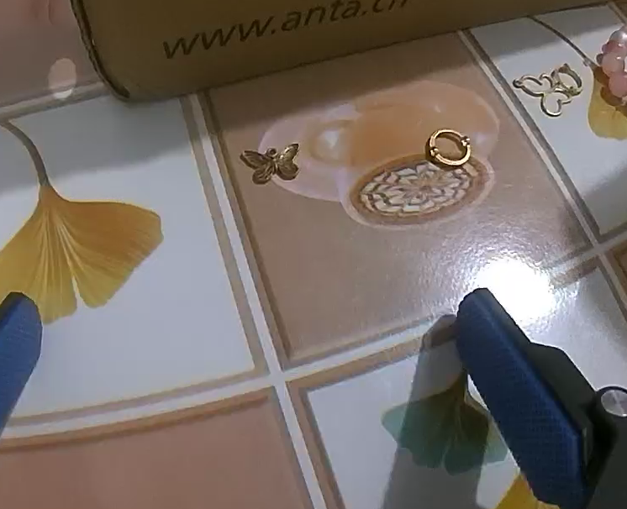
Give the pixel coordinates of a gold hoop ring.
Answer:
(449, 149)

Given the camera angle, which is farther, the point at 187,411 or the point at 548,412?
the point at 187,411

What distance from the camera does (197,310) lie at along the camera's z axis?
0.394 feet

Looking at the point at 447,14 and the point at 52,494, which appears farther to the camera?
the point at 447,14

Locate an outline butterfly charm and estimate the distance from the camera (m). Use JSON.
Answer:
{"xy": [552, 88], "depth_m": 0.161}

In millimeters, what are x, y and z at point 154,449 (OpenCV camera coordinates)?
(-34, 45, 106)

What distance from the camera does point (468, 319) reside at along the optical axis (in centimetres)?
11.3

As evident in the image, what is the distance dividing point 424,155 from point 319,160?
30mm

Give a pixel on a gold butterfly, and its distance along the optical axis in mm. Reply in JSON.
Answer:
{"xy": [271, 164], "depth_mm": 138}

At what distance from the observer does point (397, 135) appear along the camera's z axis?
0.146 m

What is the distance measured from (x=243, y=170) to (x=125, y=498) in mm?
89

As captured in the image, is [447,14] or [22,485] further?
[447,14]

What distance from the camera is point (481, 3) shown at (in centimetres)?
15.8

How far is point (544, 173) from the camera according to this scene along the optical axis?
0.146 m

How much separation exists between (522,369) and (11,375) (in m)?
0.101

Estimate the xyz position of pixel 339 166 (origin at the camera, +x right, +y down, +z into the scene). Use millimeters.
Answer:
(7, -24, 140)

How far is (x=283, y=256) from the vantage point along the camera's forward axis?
0.128 meters

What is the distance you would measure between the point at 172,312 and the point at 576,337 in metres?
0.104

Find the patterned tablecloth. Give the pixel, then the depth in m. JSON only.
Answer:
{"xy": [111, 160], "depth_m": 0.133}

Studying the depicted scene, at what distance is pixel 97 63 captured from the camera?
0.124 m

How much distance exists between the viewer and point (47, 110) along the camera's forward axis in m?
0.137
